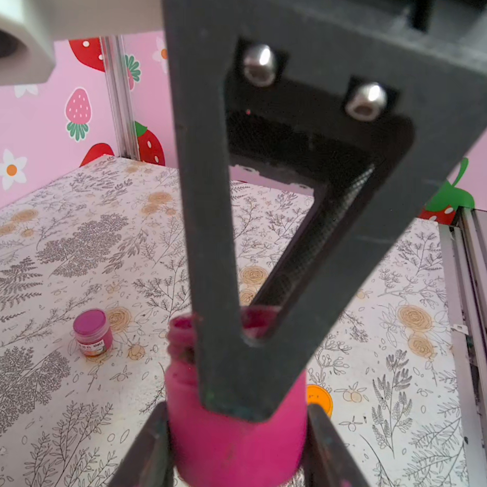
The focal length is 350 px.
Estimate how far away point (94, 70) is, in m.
0.708
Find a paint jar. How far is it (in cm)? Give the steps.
Pixel: (93, 334)
Opposite edges: (85, 311), (100, 354)
Size in the image = sqrt((100 - 85)**2 + (354 - 311)**2) = 46 px
Physical size ~ 4.3 cm
Distance from the camera = focal length * physical size / size in the image = 350 * 4.3 / 46 = 32.7 cm
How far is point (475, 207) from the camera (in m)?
0.600
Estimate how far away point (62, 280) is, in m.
0.447
